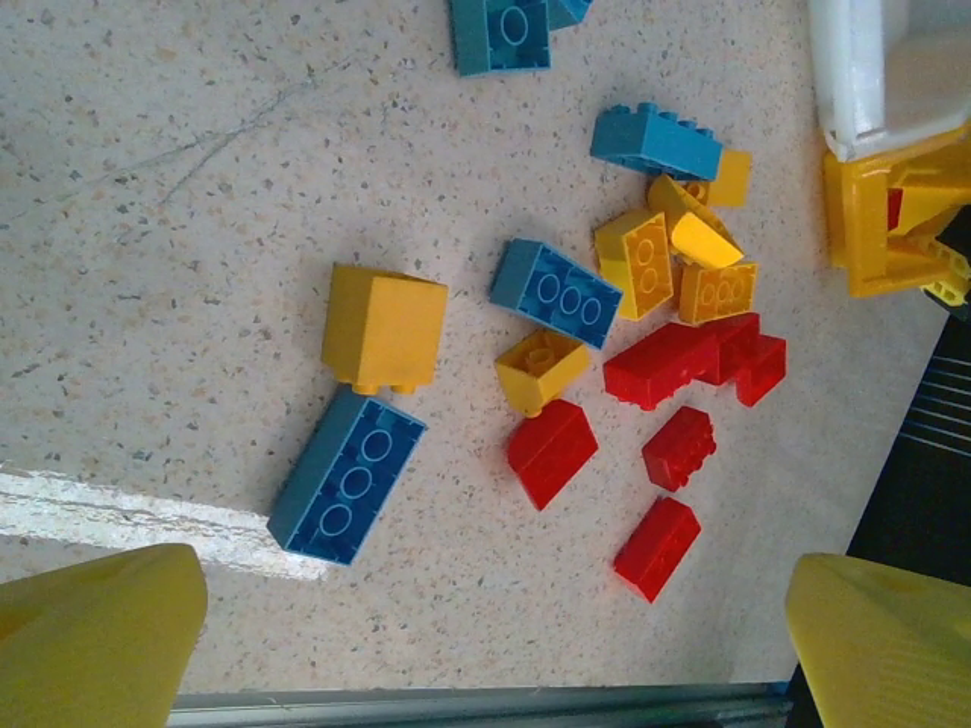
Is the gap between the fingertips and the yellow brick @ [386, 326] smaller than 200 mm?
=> Yes.
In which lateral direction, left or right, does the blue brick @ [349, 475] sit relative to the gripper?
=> Left for the blue brick @ [349, 475].
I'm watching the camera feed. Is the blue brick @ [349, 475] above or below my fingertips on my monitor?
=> The blue brick @ [349, 475] appears above the fingertips in the image.
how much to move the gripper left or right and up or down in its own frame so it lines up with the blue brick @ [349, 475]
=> It's 0.06 m to the left and 0.07 m down in the gripper's frame.
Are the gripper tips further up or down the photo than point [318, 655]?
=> The gripper tips are further up in the photo.
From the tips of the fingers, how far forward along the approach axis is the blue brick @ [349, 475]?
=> 0.12 m.
